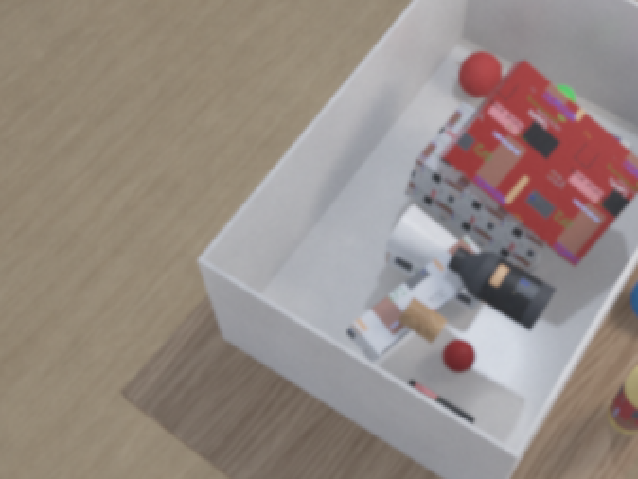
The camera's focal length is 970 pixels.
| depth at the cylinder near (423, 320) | 1.1 m |
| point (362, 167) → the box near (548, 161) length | 0.3 m |
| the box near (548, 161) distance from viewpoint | 1.2 m |
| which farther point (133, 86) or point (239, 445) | point (133, 86) |
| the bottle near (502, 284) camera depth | 1.1 m |
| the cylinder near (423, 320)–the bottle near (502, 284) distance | 0.1 m |
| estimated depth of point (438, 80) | 1.4 m |
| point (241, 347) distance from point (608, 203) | 0.5 m |
